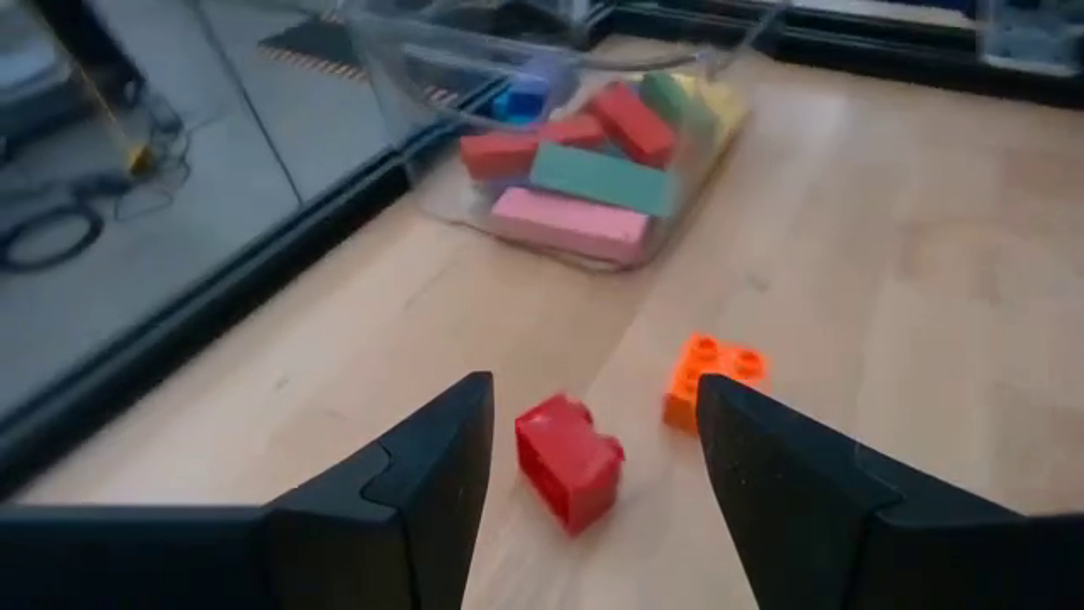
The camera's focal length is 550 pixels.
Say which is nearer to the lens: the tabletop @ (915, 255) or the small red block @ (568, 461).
the small red block
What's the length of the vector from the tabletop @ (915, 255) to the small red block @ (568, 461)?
220mm
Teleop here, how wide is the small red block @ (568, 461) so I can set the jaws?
42mm
